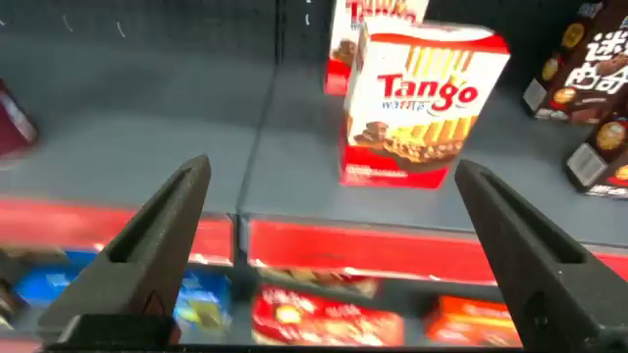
Looking through the camera, point (598,99) is about 0.38 metres away.
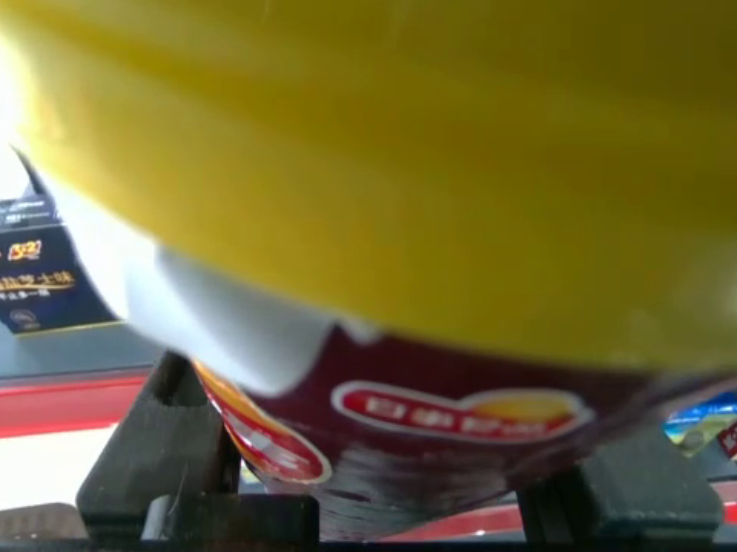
Looking through the camera, point (9,379) is about 0.34 metres away.
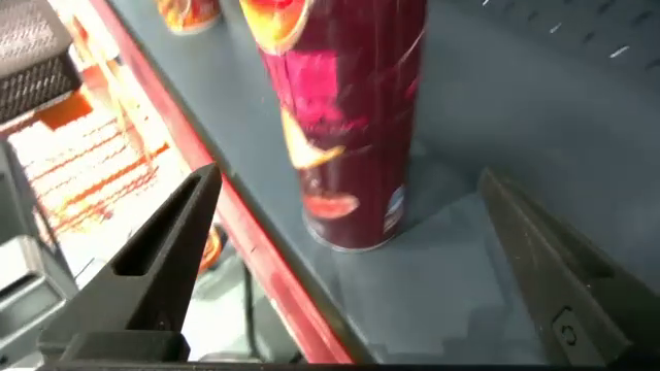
Looking through the camera, point (644,231) is about 0.20 metres away.
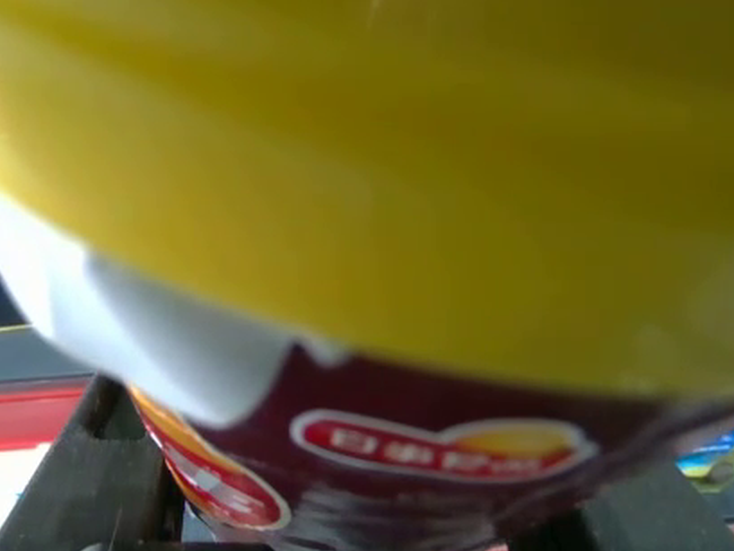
Looking through the camera, point (69,386) is about 0.34 metres away.
